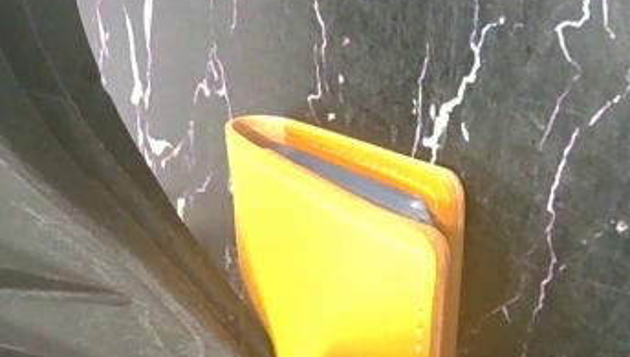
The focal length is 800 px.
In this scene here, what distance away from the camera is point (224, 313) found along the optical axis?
175 millimetres

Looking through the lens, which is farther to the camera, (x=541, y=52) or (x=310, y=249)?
(x=310, y=249)

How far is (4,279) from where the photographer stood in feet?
0.563

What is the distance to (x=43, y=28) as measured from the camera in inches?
6.98

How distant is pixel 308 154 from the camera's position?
162 mm

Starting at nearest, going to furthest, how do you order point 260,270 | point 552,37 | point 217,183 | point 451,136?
point 552,37 < point 451,136 < point 260,270 < point 217,183

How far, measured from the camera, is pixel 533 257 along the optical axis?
0.124 m

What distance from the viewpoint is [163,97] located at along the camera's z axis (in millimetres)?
250

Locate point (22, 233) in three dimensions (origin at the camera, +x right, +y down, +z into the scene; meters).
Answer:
(-0.064, 0.012, 0.173)

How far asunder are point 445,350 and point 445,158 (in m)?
0.033

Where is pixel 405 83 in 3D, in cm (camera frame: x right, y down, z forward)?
(1.6, -1.6, 14.5)

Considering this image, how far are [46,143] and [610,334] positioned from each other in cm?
11.4

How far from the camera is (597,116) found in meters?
0.110

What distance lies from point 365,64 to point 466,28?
2.9 centimetres

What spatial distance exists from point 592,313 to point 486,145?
0.032 metres

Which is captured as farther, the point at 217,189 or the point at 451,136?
the point at 217,189

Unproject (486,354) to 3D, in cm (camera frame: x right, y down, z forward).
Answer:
(3.0, 3.1, 13.8)

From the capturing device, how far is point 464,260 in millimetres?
139

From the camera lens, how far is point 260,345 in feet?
0.571

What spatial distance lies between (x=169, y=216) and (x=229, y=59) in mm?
46

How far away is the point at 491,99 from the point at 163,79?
0.141 meters

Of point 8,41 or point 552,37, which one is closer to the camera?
point 552,37

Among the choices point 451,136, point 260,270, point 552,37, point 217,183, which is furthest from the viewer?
point 217,183
